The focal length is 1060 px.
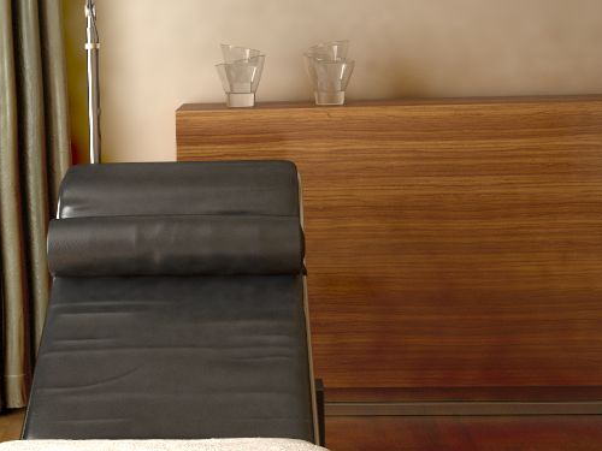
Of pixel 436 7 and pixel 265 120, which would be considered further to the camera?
pixel 436 7

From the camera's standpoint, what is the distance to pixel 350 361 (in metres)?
3.18

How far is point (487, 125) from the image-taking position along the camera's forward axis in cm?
308

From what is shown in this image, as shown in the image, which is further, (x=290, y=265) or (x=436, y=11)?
(x=436, y=11)

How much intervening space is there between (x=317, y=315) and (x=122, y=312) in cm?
93

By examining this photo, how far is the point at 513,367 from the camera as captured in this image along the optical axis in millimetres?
3203

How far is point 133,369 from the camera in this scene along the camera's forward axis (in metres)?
2.21

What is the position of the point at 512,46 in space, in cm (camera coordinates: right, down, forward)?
(68, -58, 349)

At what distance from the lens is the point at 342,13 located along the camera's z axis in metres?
3.45

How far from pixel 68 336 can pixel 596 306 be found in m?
1.61

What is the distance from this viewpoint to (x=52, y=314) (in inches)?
91.6

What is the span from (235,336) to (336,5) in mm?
1511

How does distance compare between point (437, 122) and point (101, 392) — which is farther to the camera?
point (437, 122)

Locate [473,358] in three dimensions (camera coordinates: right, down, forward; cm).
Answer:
(49, 37, 319)

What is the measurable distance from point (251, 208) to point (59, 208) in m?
0.45

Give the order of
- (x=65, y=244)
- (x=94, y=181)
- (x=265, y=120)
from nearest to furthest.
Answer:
(x=65, y=244)
(x=94, y=181)
(x=265, y=120)

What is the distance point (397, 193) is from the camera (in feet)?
10.2

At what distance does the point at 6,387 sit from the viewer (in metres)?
3.19

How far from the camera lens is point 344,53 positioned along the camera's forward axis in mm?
3163

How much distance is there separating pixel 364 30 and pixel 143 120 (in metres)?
0.78

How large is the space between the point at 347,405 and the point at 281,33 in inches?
46.5

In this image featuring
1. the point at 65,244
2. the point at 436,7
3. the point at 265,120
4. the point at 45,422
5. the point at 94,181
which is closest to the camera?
the point at 45,422

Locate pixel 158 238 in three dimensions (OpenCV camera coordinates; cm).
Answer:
(-31, 3, 232)
